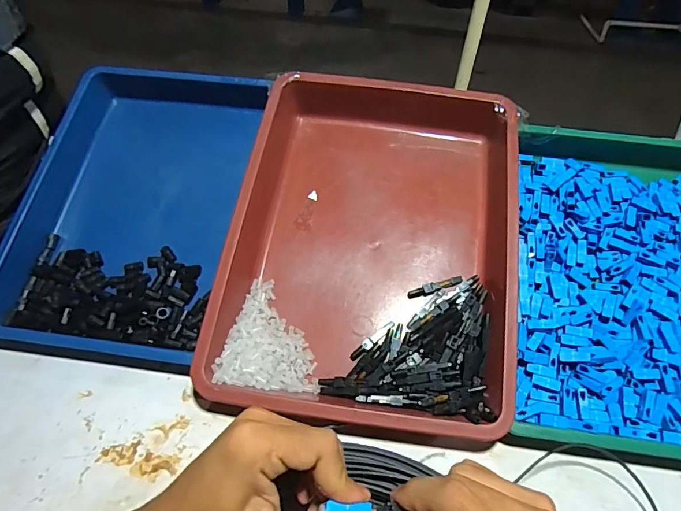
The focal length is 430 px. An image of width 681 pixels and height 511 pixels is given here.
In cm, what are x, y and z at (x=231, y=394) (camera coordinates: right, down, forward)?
(-8.9, 11.4, 35.7)

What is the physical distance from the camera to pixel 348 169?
0.48 meters

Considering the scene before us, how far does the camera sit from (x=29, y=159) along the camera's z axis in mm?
470

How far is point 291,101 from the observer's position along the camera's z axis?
1.579 ft

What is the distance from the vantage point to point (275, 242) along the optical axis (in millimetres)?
449

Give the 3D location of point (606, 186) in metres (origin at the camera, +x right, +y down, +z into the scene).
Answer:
(0.288, -0.075, 0.442)

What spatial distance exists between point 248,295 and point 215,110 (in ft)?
0.77

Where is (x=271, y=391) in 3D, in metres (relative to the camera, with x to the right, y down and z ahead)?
(-0.058, 0.115, 0.368)

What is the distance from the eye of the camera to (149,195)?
0.48 metres

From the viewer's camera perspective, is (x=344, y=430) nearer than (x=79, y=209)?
Yes

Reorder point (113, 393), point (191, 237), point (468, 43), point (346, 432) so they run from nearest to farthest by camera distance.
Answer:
point (346, 432) < point (113, 393) < point (191, 237) < point (468, 43)

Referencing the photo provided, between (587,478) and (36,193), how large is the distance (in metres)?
0.58

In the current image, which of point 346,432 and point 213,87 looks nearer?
point 346,432

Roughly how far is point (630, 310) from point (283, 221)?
350 mm

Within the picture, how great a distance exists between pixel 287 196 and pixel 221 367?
190mm

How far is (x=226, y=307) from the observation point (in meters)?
0.39

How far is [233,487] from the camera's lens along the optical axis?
0.21 meters

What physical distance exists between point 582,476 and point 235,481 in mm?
288

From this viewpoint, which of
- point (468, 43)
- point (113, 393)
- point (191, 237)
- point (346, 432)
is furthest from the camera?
point (468, 43)

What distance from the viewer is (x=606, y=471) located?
0.34 metres

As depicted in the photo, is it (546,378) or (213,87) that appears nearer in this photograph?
(546,378)

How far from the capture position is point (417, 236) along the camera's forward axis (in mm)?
450

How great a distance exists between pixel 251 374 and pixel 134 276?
171 mm
